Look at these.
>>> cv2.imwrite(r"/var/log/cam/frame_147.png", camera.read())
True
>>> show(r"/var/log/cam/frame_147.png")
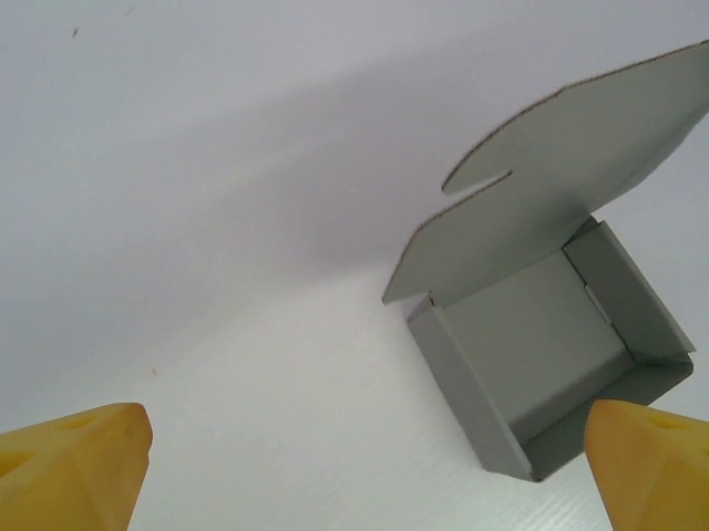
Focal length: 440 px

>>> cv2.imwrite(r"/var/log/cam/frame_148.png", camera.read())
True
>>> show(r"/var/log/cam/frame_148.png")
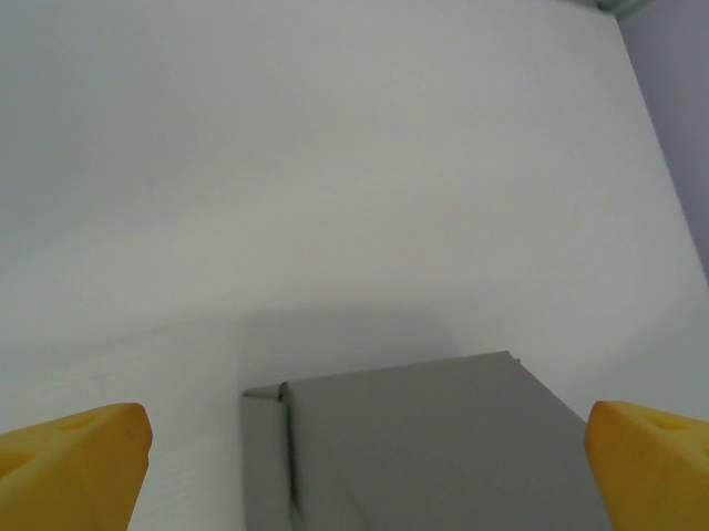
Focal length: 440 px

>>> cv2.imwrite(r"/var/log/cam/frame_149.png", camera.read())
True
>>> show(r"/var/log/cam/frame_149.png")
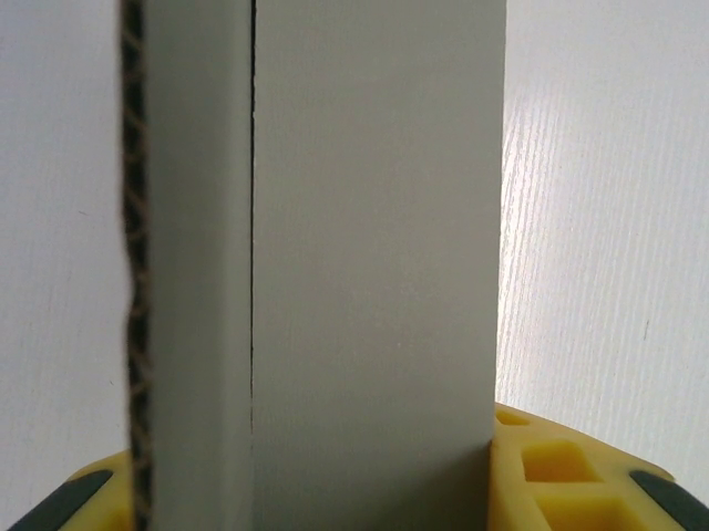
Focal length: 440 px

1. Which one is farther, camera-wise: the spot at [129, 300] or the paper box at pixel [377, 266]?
The spot at [129, 300].
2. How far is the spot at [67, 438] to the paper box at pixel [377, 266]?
Approximately 6.1 inches.
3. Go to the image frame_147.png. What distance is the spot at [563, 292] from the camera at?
Approximately 12.5 inches.
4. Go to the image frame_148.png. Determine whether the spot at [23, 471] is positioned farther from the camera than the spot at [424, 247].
No.
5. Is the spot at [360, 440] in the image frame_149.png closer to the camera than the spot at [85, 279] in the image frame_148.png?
Yes.
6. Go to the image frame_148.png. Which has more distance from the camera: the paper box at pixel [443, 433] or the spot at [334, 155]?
The spot at [334, 155].
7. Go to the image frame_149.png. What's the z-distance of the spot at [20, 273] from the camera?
Approximately 5.9 inches.
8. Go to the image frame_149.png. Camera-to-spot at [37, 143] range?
Approximately 5.9 inches.
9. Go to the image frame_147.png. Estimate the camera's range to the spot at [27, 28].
Approximately 11.9 inches.
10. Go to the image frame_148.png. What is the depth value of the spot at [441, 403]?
Approximately 7.5 inches.
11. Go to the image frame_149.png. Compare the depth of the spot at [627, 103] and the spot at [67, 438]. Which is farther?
The spot at [627, 103].
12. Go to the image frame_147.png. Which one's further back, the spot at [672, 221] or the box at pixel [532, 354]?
The spot at [672, 221].
